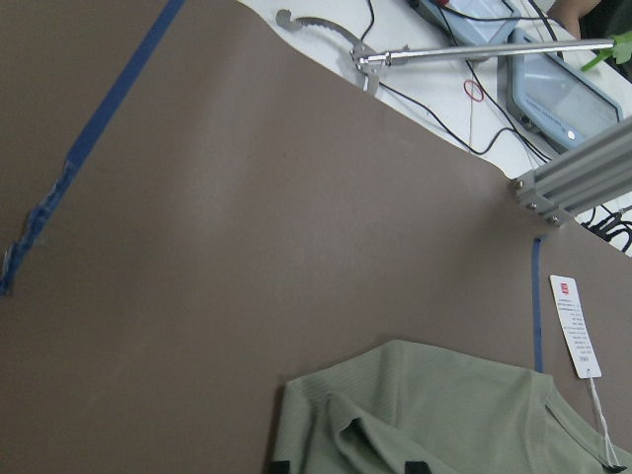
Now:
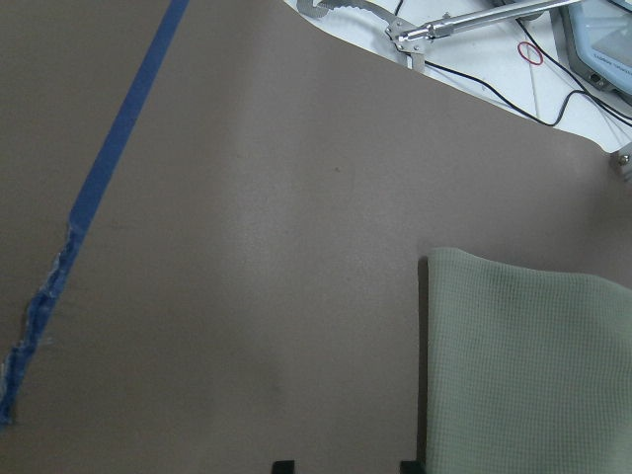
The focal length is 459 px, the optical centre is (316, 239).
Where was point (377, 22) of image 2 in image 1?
[344, 43]
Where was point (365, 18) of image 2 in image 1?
[334, 38]
